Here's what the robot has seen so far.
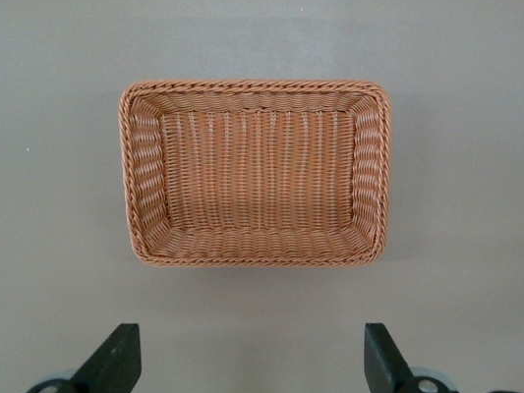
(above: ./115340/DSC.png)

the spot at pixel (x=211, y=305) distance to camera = 0.59m
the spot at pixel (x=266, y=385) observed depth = 0.61m
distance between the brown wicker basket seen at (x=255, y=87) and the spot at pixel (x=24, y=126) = 0.34m
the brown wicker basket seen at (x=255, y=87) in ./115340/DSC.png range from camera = 0.47m
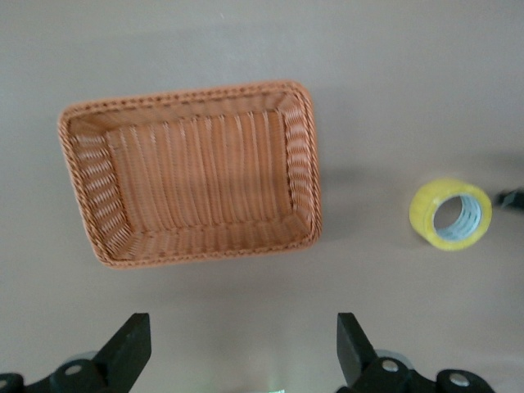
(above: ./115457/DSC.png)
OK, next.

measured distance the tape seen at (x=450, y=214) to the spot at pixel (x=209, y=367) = 0.51m
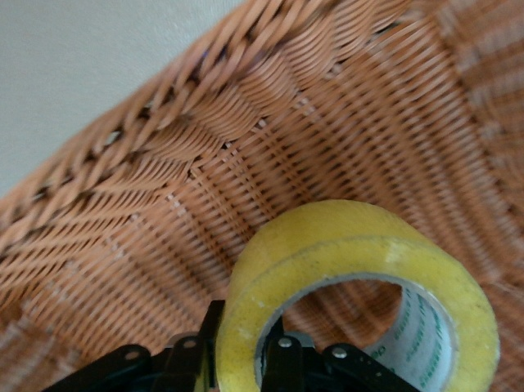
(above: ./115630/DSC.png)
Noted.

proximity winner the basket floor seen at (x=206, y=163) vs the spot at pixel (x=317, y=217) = The spot at pixel (x=317, y=217)
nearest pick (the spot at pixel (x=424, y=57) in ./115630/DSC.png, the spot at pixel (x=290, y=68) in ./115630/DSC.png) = The spot at pixel (x=290, y=68) in ./115630/DSC.png
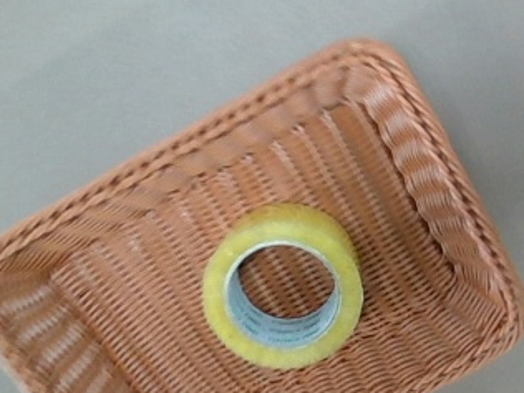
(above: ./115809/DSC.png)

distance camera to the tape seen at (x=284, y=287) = 0.50m
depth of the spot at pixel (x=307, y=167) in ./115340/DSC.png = 0.54m
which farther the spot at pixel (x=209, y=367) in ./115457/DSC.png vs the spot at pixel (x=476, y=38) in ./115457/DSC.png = The spot at pixel (x=209, y=367) in ./115457/DSC.png
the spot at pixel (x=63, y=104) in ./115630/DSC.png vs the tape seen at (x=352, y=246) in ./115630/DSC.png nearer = The tape seen at (x=352, y=246) in ./115630/DSC.png
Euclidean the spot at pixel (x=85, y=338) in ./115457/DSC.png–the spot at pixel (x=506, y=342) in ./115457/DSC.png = 0.79m
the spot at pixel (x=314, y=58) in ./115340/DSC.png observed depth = 0.52m
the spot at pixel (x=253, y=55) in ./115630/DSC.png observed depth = 0.10m
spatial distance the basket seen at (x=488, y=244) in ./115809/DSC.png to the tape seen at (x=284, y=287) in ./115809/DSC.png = 0.16m
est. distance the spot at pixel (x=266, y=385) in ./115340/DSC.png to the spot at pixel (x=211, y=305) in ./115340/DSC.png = 0.16m
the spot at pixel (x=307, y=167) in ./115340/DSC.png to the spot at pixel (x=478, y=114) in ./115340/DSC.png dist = 0.25m
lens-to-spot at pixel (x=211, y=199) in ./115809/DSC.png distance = 0.49m
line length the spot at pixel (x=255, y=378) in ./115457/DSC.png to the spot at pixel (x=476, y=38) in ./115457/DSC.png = 0.68m
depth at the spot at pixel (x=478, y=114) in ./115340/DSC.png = 0.52m
